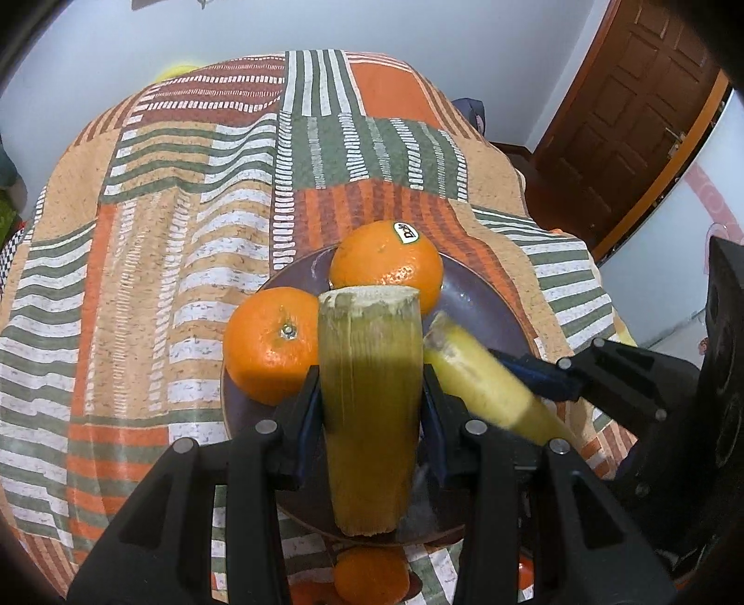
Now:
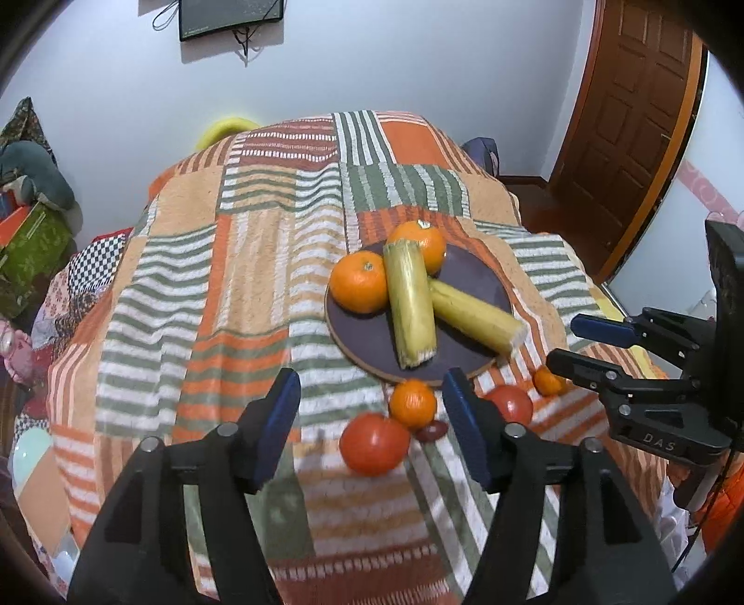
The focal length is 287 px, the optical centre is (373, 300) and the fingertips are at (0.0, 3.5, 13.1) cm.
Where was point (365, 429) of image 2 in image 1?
out of view
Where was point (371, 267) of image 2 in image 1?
[293, 333]
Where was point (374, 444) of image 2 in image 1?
out of view
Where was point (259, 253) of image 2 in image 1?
[138, 271]
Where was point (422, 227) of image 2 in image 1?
[404, 240]
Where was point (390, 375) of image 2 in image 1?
[330, 534]
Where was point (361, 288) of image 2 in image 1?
[273, 376]
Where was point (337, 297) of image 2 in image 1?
[235, 380]
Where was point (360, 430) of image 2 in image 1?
out of view
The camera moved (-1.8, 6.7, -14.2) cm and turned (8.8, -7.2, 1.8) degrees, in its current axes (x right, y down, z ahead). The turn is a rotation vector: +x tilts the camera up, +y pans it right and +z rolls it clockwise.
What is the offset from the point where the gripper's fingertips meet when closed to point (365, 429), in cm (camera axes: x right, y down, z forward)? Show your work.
Match in image 1: out of view, so can't triangulate
Depth by eye ≈ 17.7 cm
Right of the camera ≈ -0.5 cm
Down from the camera ≈ 8.6 cm
Offset = (right, down, depth) − fingertips = (-0.5, 8.6, 17.7) − (0.0, 3.5, 13.1) = (-0.5, 5.1, 4.6) cm
Between the fingers? no
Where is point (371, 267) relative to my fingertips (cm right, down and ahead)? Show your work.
Match in image 1: (293, 333)
Lens distortion: small
Without the rotation = (293, 333) rotated by (-8.8, 7.2, -1.8) degrees = (331, 379)
Shift in y = 379 − 267 = 112 px
Pixels from centre = 379 − 300 = 79 px
Depth = (focal length × move down − pixels from centre × move ahead) ÷ shift = (287 × 6.7 − 79 × (-14.2)) ÷ 112 = (1922.9 − (-1121.8)) ÷ 112 = 3044.7 ÷ 112 = 27.2 cm
Right of the camera = (x − centre x) × depth ÷ focal length = (371 − 373) × 27.2 ÷ 287 = -0.2 cm
Down from the camera = (y − centre y) × depth ÷ focal length = (267 − 300) × 27.2 ÷ 287 = -3.1 cm
Offset = (right, down, depth) − fingertips = (-0.2, -3.1, 27.2) − (0.0, 3.5, 13.1) = (-0.2, -6.6, 14.1) cm
Between the fingers? no
